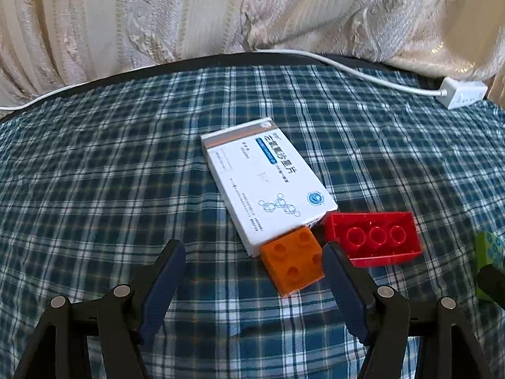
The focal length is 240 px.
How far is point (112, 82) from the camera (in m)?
0.31
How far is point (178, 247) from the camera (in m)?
0.10
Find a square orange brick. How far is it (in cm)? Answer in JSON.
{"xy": [293, 259], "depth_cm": 12.7}
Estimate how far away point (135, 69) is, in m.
0.33
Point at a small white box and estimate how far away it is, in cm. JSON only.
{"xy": [273, 194], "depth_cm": 15.3}
